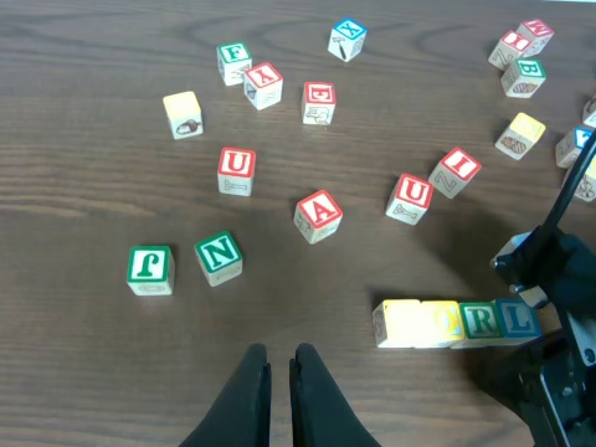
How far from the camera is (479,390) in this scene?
316 mm

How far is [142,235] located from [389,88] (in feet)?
1.027

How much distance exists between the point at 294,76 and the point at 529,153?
0.875 feet

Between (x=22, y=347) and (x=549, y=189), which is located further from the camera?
(x=549, y=189)

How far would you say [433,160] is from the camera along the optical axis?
420 mm

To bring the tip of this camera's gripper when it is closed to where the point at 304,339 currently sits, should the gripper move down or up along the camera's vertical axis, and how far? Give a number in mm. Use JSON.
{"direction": "down", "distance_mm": 57}

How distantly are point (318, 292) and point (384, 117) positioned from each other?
0.215 meters

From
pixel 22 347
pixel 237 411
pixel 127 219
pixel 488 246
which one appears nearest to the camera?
pixel 237 411

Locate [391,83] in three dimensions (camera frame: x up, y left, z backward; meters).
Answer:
(0.160, -0.107, -0.468)

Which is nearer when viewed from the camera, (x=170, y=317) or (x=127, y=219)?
(x=170, y=317)

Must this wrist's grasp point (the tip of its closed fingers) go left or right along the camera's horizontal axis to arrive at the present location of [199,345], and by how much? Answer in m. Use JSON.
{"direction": "left", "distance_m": 0.070}

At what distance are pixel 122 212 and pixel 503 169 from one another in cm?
37.7

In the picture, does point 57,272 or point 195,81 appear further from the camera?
point 195,81

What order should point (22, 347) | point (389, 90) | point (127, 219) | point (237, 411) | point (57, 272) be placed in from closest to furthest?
point (237, 411)
point (22, 347)
point (57, 272)
point (127, 219)
point (389, 90)

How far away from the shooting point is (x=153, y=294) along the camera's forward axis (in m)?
0.318

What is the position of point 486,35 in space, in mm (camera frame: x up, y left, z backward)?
(244, -243, -532)

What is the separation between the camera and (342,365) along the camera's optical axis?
312 mm

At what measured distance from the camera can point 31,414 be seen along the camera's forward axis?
26.9 centimetres

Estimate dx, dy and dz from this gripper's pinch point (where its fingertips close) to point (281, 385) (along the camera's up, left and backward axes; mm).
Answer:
(-87, 7, -204)

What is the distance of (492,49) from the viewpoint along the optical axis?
20.44 inches

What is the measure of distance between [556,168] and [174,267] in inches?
15.70

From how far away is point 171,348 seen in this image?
0.302 metres

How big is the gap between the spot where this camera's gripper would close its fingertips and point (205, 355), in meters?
0.227

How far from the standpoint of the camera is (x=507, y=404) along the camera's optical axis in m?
0.293

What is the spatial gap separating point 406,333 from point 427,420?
6.7 cm

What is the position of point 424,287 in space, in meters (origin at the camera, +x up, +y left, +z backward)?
(-0.055, -0.107, -0.351)

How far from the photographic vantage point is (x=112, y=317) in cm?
30.6
